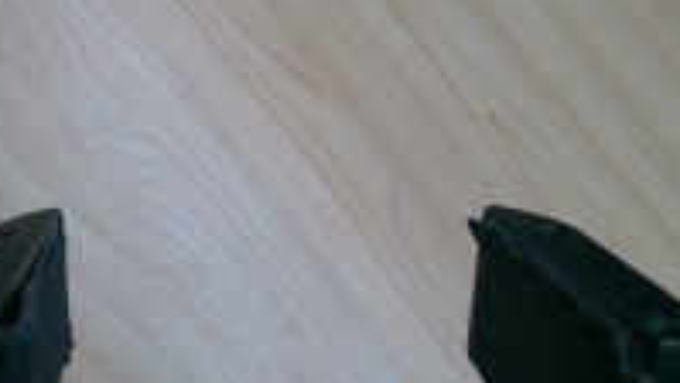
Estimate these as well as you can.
The range from the camera to pixel 322,374 is 24.2 cm.
Of the pair pixel 333,336 and pixel 555,141, the one farther out is pixel 555,141.
Of the two, pixel 377,193 and pixel 206,251, the one nearest the camera is pixel 206,251.
Measured point to point, pixel 377,193 and pixel 555,141 are 9.1 cm apart.
The Euclidean distance from pixel 432,206 to pixel 73,8 measures 15.2 cm.
The picture puts pixel 73,8 at a depth of 26.1 cm.
